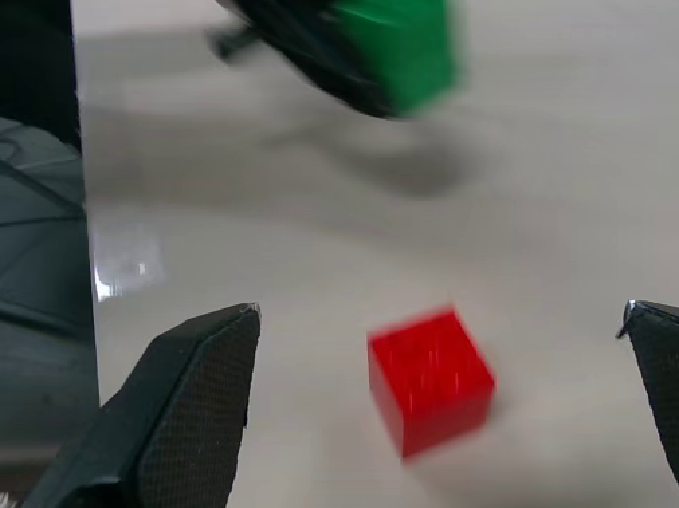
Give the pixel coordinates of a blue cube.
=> I can't see the blue cube here.
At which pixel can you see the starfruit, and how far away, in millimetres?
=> I can't find the starfruit in this picture.
